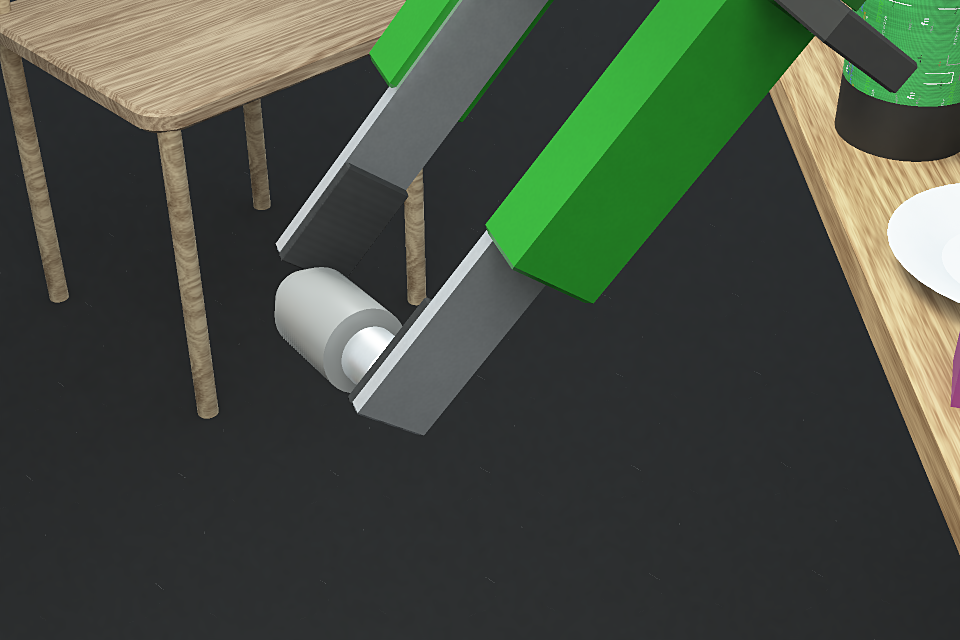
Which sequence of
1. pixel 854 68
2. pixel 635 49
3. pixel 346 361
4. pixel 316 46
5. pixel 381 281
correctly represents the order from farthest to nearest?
1. pixel 381 281
2. pixel 316 46
3. pixel 854 68
4. pixel 346 361
5. pixel 635 49

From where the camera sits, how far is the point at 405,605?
5.526ft

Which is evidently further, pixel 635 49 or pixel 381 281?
pixel 381 281

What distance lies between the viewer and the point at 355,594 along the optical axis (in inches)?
66.86

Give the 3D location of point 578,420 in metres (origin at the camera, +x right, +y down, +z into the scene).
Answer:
(0.132, 0.135, 1.956)

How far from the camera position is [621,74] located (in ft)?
0.815

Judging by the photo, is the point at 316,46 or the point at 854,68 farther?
the point at 316,46

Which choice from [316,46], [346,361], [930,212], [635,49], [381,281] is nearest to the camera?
[635,49]

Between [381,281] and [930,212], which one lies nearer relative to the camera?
[930,212]

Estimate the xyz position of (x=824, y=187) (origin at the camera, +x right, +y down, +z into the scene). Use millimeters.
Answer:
(220, -84, 931)

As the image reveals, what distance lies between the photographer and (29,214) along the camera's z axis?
2.386 m

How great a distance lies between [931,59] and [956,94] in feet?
0.111

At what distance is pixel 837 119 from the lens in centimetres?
97.9

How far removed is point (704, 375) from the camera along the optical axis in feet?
6.680

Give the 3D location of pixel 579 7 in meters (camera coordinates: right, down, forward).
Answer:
(0.208, -0.655, 3.060)

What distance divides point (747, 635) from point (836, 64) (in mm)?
796

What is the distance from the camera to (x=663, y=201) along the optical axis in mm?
258

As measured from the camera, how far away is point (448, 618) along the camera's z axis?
166.8 cm

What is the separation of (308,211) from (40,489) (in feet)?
5.371

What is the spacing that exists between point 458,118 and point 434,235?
2026 millimetres

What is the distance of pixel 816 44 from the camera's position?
3.586 ft

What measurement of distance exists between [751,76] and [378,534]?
1.571m
